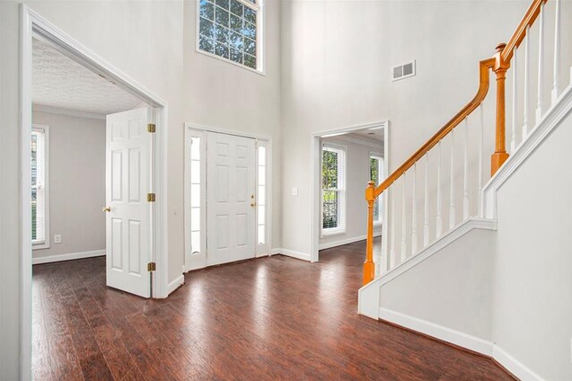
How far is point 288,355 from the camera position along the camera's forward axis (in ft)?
7.02

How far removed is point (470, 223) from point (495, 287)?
463 millimetres

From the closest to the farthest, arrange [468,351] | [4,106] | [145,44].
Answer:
[4,106] → [468,351] → [145,44]

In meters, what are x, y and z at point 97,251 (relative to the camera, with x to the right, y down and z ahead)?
(-3.38, 1.09, 5.34)

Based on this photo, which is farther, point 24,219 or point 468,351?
point 468,351

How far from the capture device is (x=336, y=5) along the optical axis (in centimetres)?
457

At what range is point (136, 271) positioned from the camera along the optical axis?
3309 millimetres

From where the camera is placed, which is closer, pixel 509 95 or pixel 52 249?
pixel 509 95

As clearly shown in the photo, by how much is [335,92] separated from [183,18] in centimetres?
239

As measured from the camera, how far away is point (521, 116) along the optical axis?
2.97 meters

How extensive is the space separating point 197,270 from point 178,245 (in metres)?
0.83

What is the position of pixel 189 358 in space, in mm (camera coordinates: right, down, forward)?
(-674, 1182, 2091)

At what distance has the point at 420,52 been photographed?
3640 mm

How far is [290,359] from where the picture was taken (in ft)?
6.84

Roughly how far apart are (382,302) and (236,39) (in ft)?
15.0

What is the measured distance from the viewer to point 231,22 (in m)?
4.95

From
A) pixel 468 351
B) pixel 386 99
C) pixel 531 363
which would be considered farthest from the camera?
pixel 386 99

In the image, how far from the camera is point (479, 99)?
2238mm

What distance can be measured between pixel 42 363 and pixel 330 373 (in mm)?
1951

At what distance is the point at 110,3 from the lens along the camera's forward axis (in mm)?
2313

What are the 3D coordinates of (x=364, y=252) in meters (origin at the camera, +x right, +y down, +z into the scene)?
(1.50, 1.20, 5.72)

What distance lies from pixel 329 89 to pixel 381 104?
994mm

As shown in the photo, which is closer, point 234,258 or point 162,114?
point 162,114
